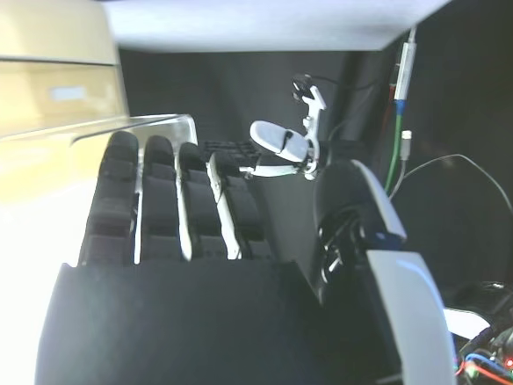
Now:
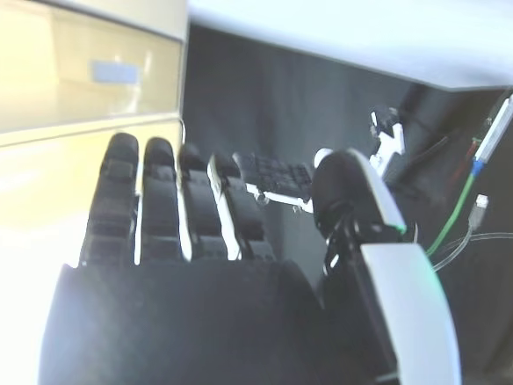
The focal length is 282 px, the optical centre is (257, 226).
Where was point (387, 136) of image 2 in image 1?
[309, 99]
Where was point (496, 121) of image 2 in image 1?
[403, 64]
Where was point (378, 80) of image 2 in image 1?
[314, 58]
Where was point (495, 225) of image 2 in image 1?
[465, 163]
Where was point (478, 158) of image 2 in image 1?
[397, 100]
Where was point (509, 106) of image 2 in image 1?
[410, 48]
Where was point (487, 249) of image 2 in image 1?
[464, 188]
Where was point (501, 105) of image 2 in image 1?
[401, 49]
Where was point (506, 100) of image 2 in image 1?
[405, 44]
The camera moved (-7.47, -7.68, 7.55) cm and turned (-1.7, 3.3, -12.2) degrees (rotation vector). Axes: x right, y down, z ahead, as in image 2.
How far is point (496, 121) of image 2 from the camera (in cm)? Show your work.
Same point in image 1: (403, 64)
Lens distortion: too large to triangulate
Depth ~ 37.7 cm
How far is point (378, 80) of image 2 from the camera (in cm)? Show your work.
Same point in image 1: (314, 58)
Lens distortion: small
With the camera's turn undone = (314, 58) rotated by (1.7, -3.3, 12.2) degrees = (333, 63)
Parallax in x = 333 - 378 = -45 px
Pixels from centre = 333 - 257 = 76 px
Depth = (focal length * move right - pixels from centre * move ahead) / parallax = (282 * (-7.47) - 76 * 7.55) / (-45) = (-2106.54 - 573.8) / (-45) = -2680.34 / (-45) = 59.6 cm
